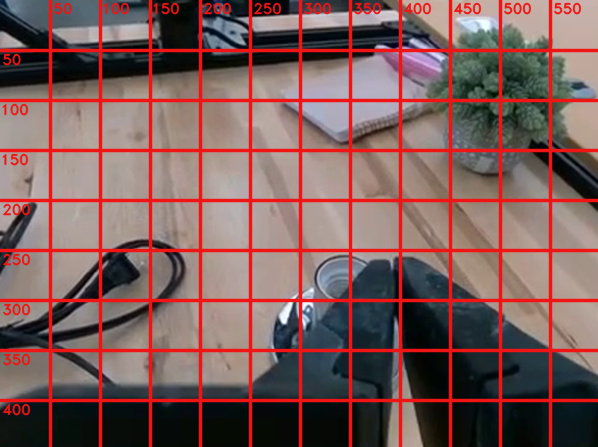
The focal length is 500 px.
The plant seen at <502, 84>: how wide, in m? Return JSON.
{"result_m": 0.137}
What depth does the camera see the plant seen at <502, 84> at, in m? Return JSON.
{"result_m": 0.476}
